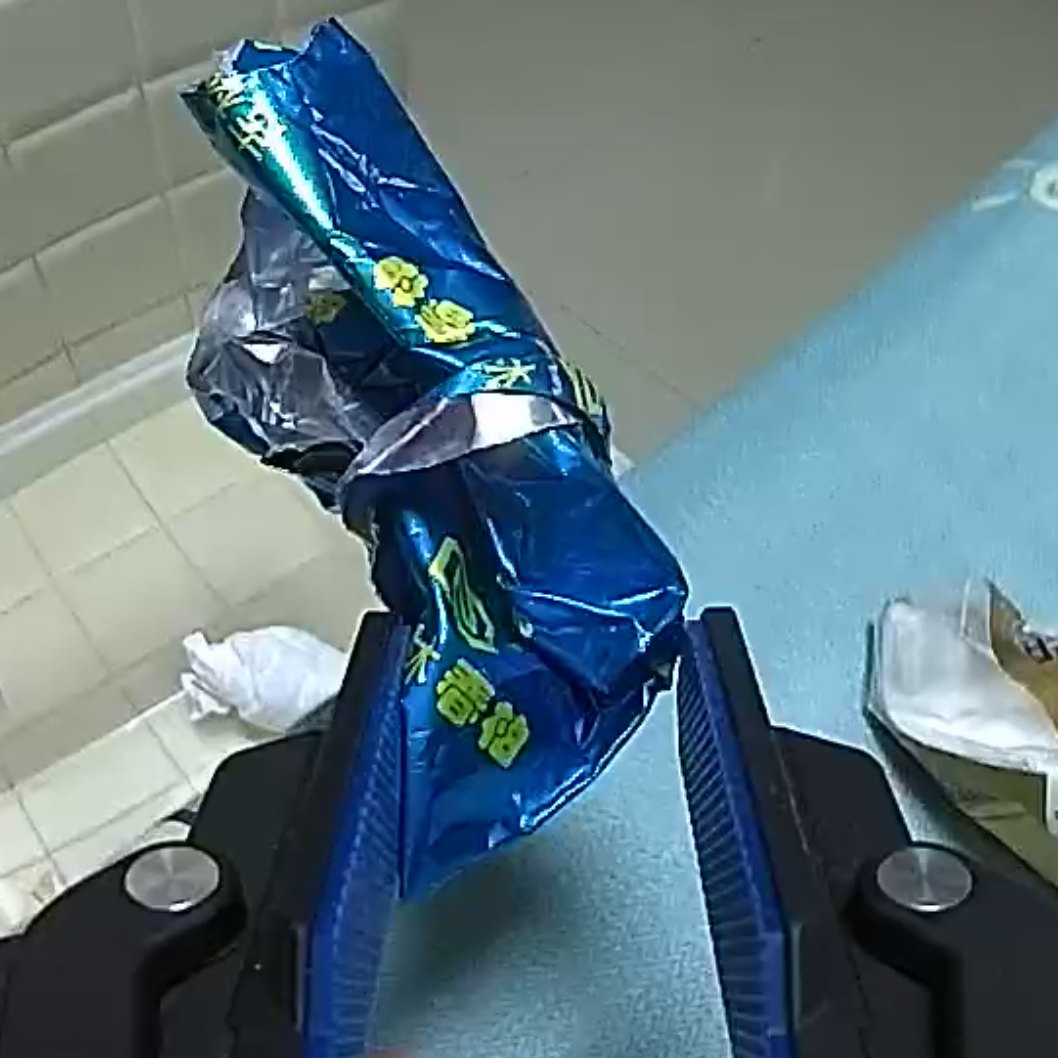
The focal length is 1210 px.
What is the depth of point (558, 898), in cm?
16.2
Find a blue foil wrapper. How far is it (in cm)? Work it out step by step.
Position in the image: (372, 354)
Endpoints: (253, 44), (568, 794)
Size in the image = sqrt((568 - 253)^2 + (794 - 44)^2) = 813 px
Actual size ≈ 8.7 cm
Depth = focal length * actual size / size in the image = 1210 * 8.7 / 813 = 12.9 cm
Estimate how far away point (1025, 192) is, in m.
0.28
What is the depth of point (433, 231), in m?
0.13
